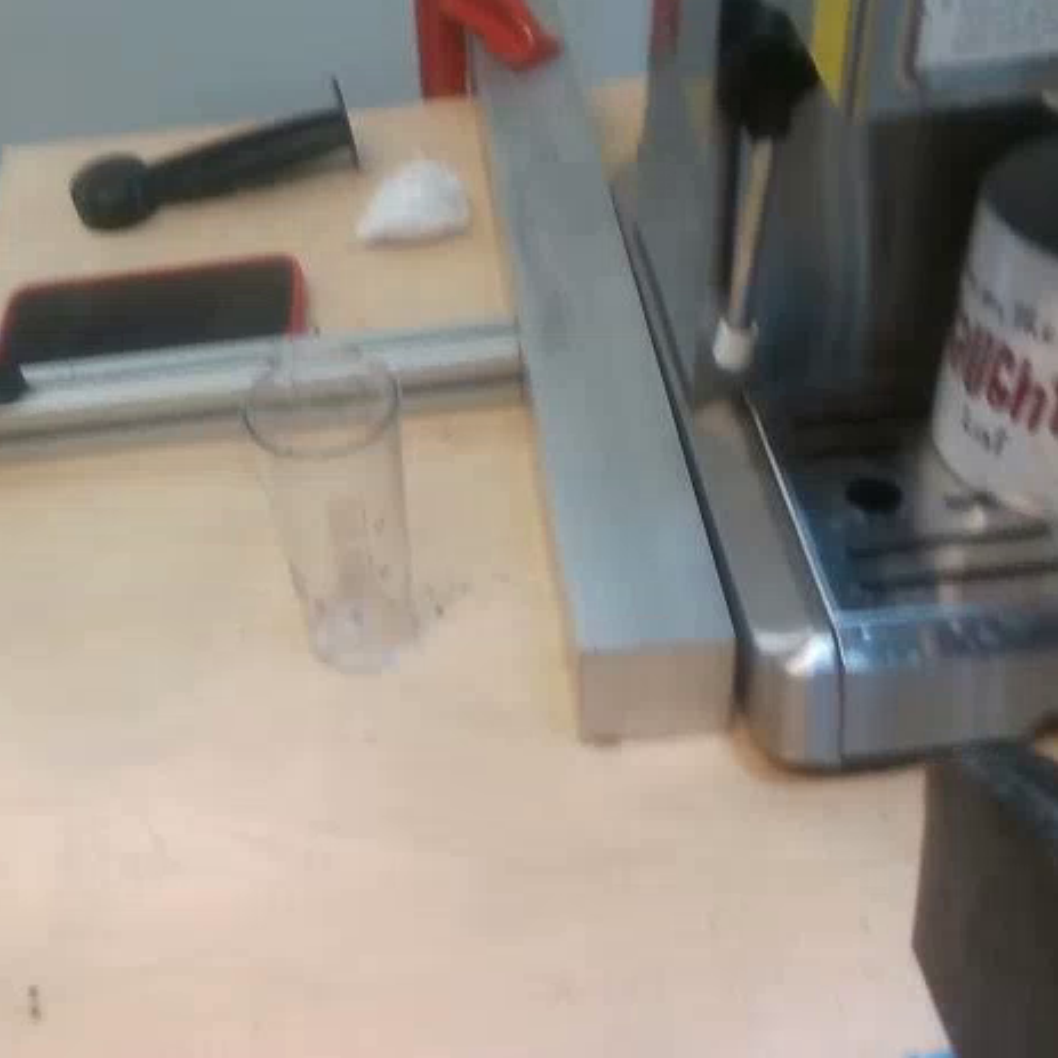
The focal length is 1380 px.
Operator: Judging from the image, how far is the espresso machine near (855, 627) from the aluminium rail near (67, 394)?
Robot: 0.341 m
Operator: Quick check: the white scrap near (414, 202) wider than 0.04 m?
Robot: yes
